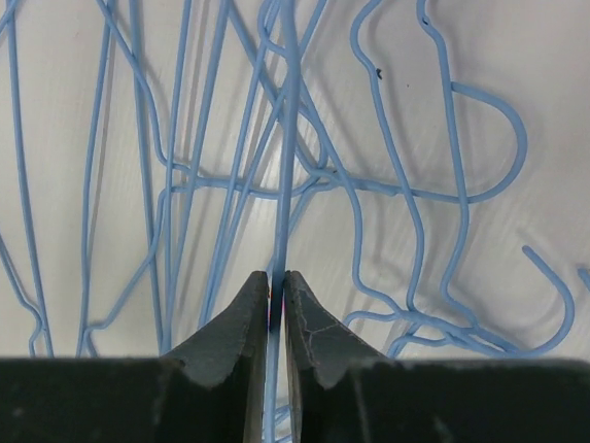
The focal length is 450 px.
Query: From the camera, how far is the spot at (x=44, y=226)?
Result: About 12.7 in.
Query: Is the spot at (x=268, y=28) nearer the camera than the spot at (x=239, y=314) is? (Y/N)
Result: N.
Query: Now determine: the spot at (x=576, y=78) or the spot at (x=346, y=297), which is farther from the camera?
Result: The spot at (x=346, y=297), it's more distant.
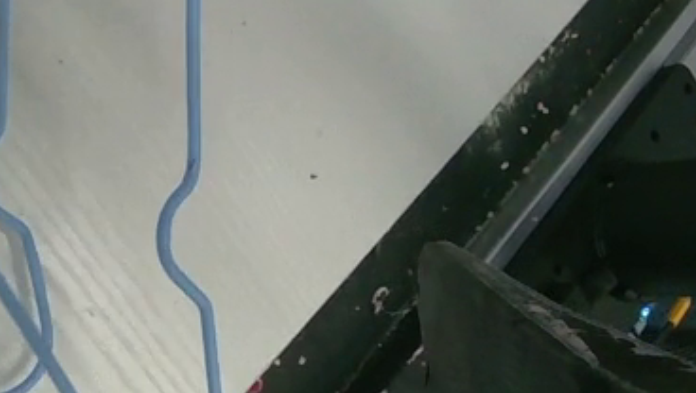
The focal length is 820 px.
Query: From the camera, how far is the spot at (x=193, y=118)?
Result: About 11.9 in.
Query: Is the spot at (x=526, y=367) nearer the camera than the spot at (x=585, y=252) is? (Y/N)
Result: Y.
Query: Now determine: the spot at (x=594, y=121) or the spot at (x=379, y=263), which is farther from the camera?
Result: The spot at (x=594, y=121), it's more distant.
